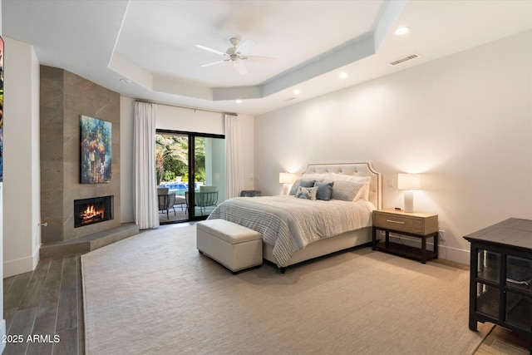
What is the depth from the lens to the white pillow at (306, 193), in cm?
446.5
